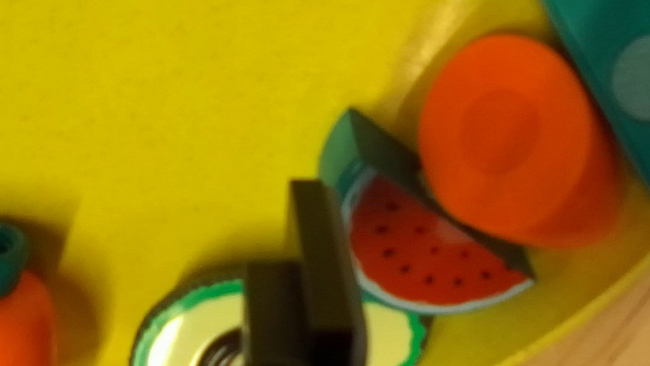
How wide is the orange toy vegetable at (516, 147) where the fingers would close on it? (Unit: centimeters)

3.3 cm

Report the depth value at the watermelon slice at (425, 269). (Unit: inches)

7.3 in

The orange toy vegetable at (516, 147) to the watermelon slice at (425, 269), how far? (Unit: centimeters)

3.3 cm

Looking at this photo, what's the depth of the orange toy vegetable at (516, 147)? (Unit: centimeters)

16.6 cm

